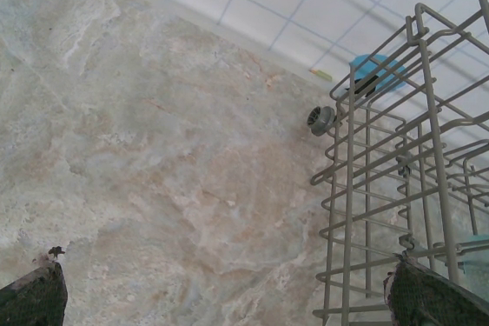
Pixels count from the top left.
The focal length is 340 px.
The rack wheel at (321, 119) sits 37.9 cm from the camera.
The breadth of the rack wheel at (321, 119) is about 3.2 cm.
